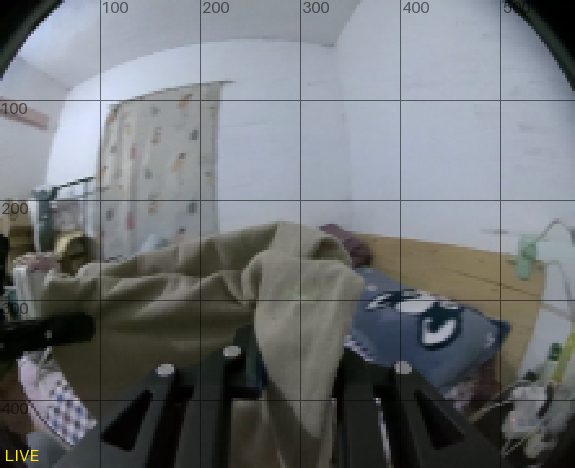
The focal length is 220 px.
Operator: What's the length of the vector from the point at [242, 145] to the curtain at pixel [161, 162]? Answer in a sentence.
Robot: My estimate is 67cm.
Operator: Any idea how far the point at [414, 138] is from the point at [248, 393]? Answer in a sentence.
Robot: My estimate is 123cm.
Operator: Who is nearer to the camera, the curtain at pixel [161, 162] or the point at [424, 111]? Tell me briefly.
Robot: The point at [424, 111], I think.
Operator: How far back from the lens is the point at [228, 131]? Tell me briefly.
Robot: Around 153cm.
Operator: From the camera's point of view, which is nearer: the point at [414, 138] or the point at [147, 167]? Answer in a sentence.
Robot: The point at [414, 138] is closest.
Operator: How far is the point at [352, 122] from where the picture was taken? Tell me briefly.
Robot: 152cm, roughly.
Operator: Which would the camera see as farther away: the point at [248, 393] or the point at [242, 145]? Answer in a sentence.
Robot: The point at [242, 145] is further.
